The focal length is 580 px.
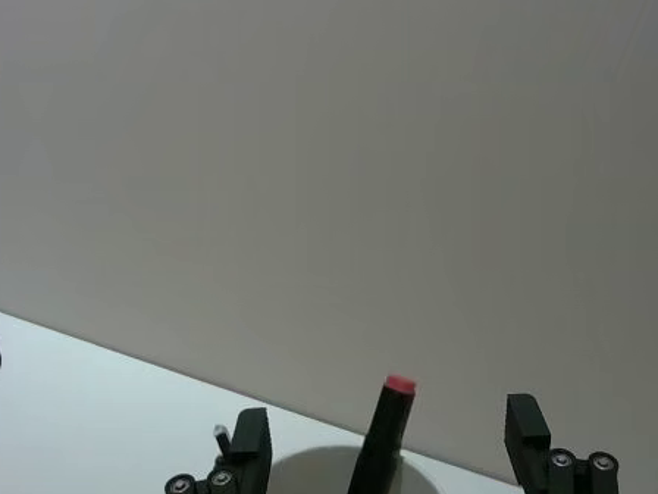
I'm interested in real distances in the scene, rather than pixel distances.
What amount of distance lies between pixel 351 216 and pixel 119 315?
0.262 metres

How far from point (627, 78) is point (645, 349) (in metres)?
0.155

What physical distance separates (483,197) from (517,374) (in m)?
0.120

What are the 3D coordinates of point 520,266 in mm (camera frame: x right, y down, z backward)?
(117, 12, -345)

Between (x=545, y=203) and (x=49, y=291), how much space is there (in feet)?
1.531

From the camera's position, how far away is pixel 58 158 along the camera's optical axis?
19.80 inches

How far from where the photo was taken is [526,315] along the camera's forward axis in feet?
1.158

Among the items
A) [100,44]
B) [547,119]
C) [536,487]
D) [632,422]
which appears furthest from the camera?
[100,44]

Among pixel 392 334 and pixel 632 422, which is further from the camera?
pixel 392 334

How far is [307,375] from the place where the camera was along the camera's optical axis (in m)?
0.454

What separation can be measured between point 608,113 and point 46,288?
0.513m

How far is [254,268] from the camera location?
1.453ft

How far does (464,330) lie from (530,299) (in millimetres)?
50

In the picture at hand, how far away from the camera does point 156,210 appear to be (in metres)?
0.470

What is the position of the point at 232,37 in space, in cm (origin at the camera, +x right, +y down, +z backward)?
(-6.3, -13.8, -38.6)

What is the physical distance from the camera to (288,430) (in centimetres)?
45.1

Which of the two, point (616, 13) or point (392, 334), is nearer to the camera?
point (616, 13)

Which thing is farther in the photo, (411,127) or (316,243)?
(316,243)

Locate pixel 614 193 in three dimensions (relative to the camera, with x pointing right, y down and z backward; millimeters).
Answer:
(157, -30, -306)

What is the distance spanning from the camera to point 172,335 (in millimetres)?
511

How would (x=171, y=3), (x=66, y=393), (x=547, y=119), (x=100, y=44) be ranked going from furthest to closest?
(x=66, y=393) > (x=100, y=44) > (x=171, y=3) > (x=547, y=119)

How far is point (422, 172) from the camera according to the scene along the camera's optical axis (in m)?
0.355

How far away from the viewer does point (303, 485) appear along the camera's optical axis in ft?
0.780
